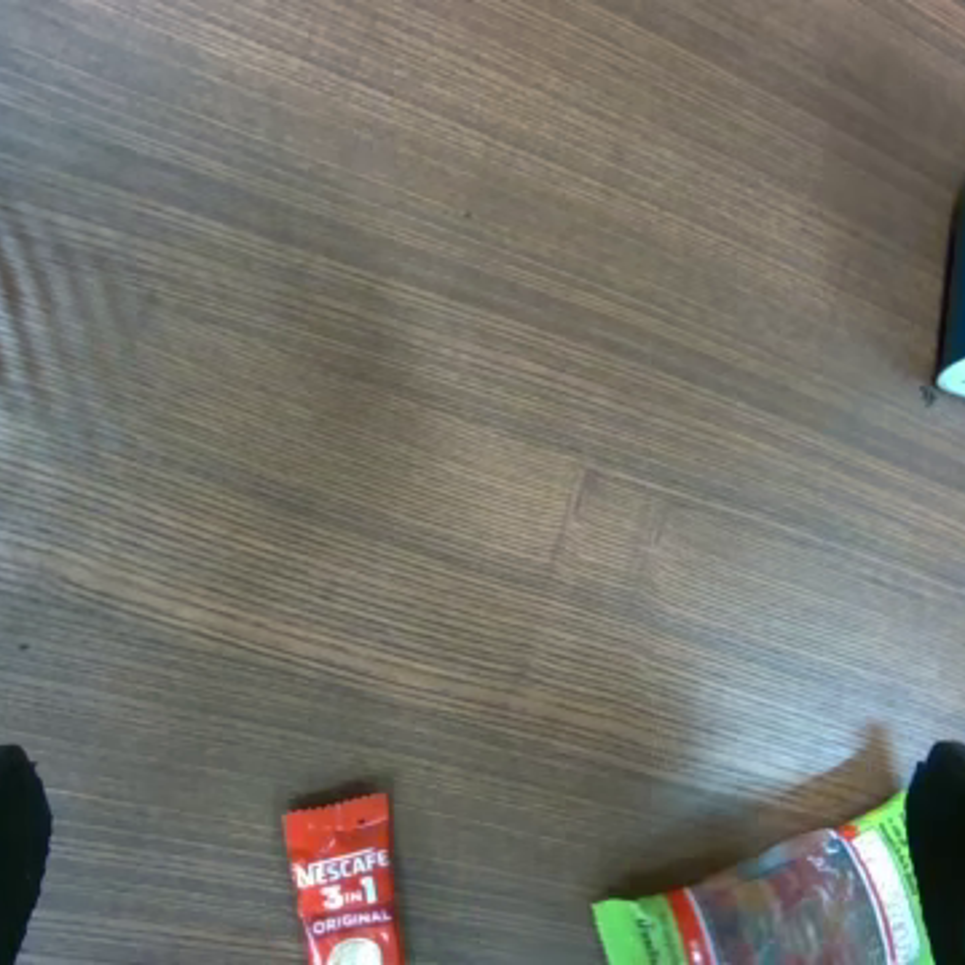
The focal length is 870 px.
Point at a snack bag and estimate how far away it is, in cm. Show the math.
Location: (339, 834)
Opposite edges: (299, 888), (392, 878)
Apparent span = sqrt((392 - 299)^2 + (888 - 878)^2) = 94 px
Real span ≈ 3.0 cm
Distance = focal length * real span / apparent span = 870 * 3.0 / 94 = 27.8 cm
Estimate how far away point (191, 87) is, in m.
0.302
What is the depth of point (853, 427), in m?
0.372
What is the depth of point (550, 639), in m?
0.320
